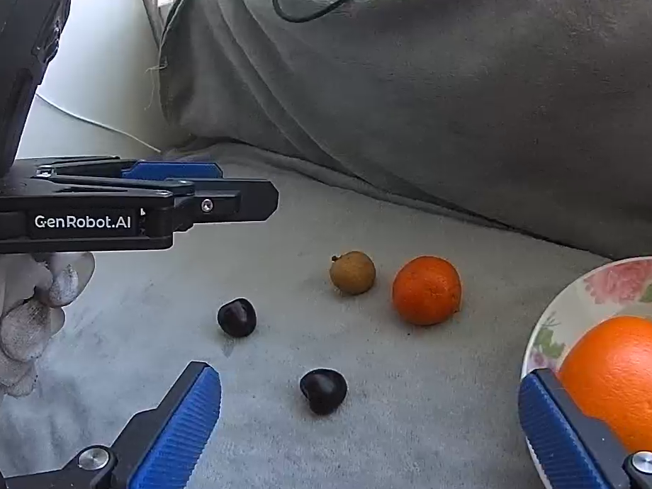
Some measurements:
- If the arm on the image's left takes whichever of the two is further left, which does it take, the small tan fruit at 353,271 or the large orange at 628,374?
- The small tan fruit
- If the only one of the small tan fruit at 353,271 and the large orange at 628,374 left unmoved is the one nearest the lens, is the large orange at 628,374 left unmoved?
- Yes
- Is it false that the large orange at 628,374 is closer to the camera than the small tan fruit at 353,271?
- No
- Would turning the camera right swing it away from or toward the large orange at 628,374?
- Toward
